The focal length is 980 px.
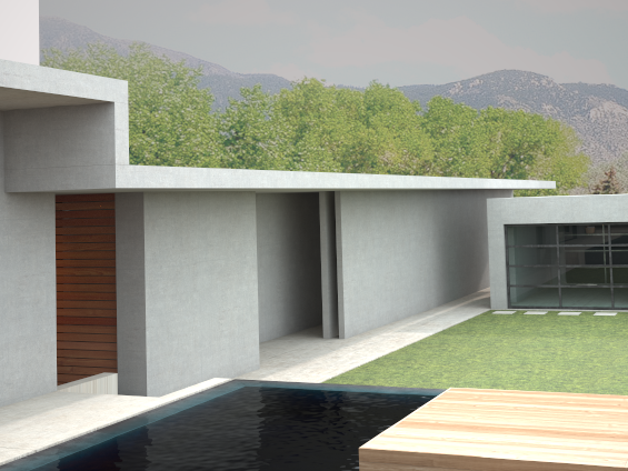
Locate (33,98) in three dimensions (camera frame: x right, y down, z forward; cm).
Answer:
(-283, -139, 990)

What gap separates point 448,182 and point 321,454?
13858mm

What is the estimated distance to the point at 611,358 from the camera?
16.8 meters

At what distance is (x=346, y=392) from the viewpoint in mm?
11273

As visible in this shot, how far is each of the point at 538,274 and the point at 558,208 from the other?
1.75 meters

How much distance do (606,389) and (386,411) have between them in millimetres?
5149

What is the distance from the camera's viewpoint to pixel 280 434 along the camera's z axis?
937 cm

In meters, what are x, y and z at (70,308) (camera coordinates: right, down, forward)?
(-3.52, 1.04, 14.51)

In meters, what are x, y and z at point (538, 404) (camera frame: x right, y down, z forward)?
(2.04, 1.53, 9.07)

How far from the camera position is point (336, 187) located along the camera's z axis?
1595 centimetres

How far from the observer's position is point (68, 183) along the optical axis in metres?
10.7

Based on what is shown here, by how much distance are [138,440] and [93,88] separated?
3.55m

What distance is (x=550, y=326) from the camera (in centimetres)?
2133

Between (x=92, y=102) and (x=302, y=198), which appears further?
(x=302, y=198)

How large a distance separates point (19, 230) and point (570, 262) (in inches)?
634

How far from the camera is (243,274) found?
53.2ft

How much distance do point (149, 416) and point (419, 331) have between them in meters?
11.2

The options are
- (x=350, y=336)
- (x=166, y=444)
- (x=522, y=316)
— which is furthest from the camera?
(x=522, y=316)

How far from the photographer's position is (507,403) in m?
9.17

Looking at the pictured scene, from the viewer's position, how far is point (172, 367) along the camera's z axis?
14.3 m

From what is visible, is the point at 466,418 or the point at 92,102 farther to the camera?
the point at 92,102

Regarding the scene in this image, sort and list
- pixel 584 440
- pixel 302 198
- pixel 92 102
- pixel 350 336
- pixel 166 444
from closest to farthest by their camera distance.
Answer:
pixel 584 440
pixel 166 444
pixel 92 102
pixel 350 336
pixel 302 198
